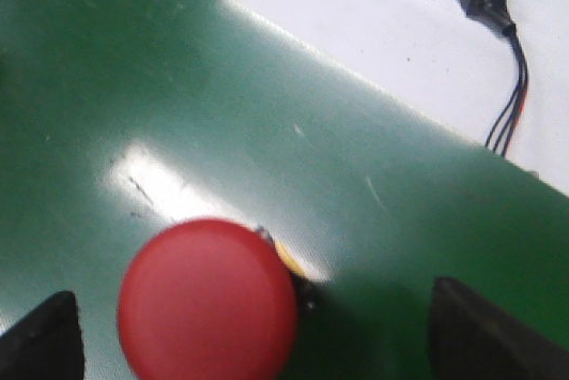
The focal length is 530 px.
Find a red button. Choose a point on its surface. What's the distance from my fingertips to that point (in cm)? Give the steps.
Where the fingertips would meet: at (262, 326), depth ≈ 11.7 cm
Red button: at (208, 312), depth ≈ 9.8 cm
Ahead = object depth − fingertip depth = 9.8 − 11.7 = -1.9 cm
Right of the fingertips ≈ -1.1 cm
Down from the fingertips ≈ -0.8 cm
Total distance = √(ahead² + right² + down²) = √((-1.9)² + (-1.1)² + (-0.8)²) = 2.3 cm
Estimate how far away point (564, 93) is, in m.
0.256
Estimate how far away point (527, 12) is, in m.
0.268
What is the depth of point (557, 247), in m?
0.170
